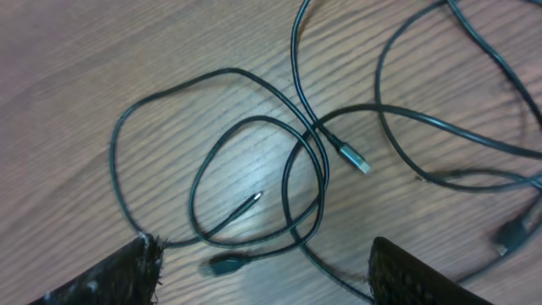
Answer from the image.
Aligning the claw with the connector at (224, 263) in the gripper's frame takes 0.04 metres left and 0.12 metres down.
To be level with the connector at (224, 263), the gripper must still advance 0.11 metres.
